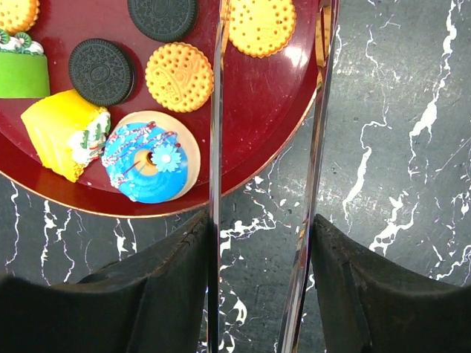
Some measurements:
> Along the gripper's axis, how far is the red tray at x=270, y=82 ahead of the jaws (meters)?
0.124
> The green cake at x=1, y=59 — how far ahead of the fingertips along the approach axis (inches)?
4.3
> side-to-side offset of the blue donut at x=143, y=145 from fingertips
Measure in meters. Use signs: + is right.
-0.082
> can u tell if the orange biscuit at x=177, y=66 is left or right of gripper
left
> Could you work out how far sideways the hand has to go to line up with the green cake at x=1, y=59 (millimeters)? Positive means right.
-168
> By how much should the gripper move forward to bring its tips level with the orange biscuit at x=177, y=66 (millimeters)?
122
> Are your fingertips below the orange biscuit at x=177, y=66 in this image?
yes
